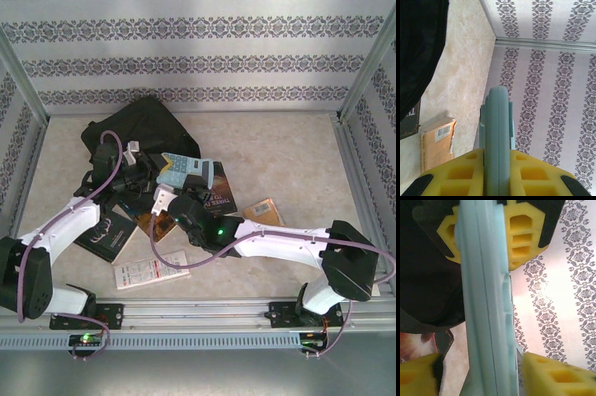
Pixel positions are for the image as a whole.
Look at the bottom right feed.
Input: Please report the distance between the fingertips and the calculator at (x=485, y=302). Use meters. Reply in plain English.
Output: The calculator at (x=485, y=302) is 0.048 meters away.
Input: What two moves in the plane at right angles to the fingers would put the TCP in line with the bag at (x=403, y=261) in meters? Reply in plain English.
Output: Approximately 0.114 meters to the left and 0.022 meters up.
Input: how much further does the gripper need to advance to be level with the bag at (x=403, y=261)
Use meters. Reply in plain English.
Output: That'd be 0.168 meters.
